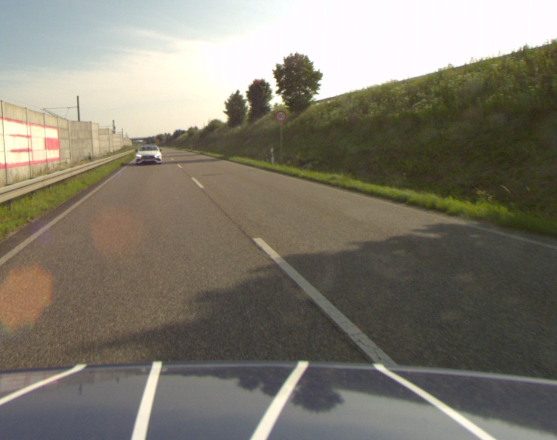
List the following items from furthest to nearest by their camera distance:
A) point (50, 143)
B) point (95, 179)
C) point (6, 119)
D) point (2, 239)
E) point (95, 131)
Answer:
point (95, 131) > point (50, 143) > point (6, 119) > point (95, 179) > point (2, 239)

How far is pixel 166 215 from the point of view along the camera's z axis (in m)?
9.70

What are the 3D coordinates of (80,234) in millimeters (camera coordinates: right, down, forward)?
(-3620, 357, 7618)

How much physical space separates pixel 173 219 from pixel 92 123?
137 feet

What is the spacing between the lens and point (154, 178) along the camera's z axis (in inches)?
754

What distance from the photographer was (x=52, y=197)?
11642mm

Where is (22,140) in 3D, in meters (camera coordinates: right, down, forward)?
(-16.39, -4.88, 24.90)

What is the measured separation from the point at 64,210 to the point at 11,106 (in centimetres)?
1794

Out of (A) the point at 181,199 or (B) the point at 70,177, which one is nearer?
(A) the point at 181,199

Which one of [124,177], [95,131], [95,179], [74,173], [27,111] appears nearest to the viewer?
[74,173]

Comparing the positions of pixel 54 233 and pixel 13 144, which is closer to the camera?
pixel 54 233

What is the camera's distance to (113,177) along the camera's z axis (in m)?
20.0

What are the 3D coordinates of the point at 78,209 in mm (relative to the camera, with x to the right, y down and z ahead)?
(-4989, -142, 10352)

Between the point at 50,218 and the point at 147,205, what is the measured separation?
275 centimetres

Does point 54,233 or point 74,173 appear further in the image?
point 74,173

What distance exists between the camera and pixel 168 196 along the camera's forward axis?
12917mm

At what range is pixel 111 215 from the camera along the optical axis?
9690 millimetres

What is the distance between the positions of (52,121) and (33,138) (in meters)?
6.64

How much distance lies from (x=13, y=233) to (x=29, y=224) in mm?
851

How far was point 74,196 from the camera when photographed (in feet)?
41.0

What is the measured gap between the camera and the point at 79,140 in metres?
42.7

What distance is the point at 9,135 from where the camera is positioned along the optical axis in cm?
2252

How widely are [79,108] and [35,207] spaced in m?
43.4
